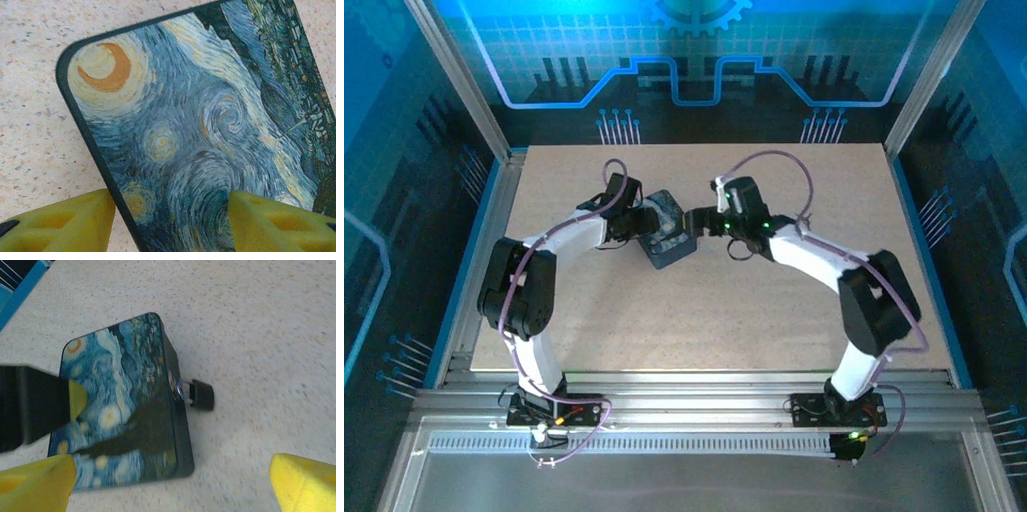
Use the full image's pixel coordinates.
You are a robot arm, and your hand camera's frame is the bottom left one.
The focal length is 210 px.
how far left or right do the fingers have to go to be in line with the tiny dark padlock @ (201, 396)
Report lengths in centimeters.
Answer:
3.4 to the right
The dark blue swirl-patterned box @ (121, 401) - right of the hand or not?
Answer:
no
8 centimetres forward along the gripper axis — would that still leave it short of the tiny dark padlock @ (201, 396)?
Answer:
yes
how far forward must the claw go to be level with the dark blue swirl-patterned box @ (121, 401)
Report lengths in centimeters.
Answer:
9.9
